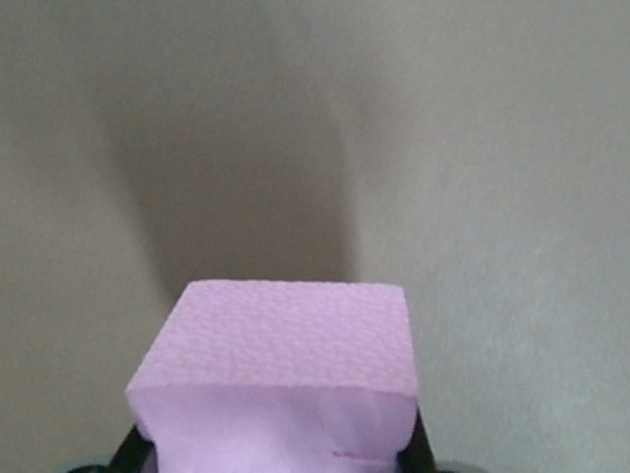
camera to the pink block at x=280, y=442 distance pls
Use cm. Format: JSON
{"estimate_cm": 13.0}
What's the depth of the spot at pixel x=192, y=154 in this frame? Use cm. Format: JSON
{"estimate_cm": 22.3}
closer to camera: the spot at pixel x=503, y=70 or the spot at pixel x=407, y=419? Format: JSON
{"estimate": "spot at pixel x=407, y=419"}
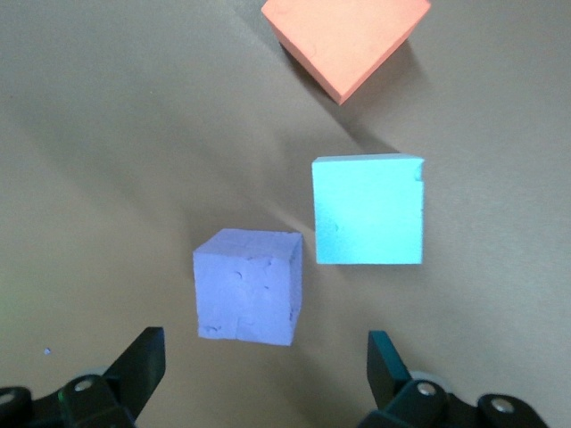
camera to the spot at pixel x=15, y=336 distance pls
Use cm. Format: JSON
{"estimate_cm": 32.2}
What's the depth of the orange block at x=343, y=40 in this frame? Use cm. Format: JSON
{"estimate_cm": 17.3}
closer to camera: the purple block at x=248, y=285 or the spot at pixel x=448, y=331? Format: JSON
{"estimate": "purple block at x=248, y=285"}
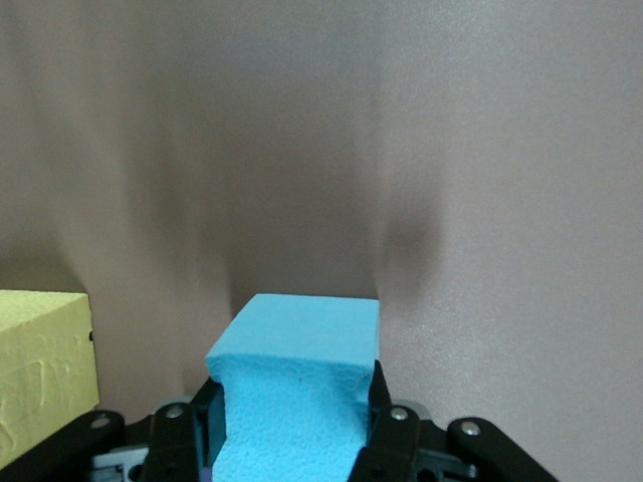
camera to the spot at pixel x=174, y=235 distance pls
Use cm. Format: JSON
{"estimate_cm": 18.6}
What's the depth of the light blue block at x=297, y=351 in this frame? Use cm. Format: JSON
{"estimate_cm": 12.6}
